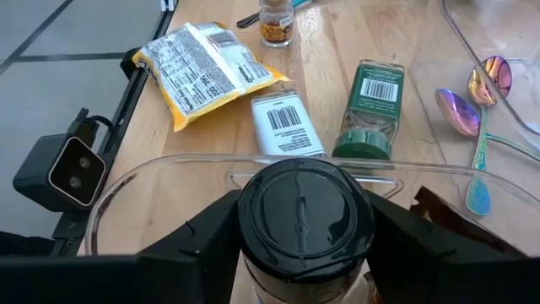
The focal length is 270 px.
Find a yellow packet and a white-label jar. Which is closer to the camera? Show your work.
Yellow packet: pixel (202, 69), depth ≈ 26.4 cm
White-label jar: pixel (285, 124), depth ≈ 20.9 cm
Compare the depths: 20.9 < 26.4
Closer to the camera: white-label jar
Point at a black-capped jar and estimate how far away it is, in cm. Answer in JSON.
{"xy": [301, 221], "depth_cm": 8.4}
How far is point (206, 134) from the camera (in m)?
0.26
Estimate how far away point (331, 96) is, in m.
0.29
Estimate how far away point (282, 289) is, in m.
0.08
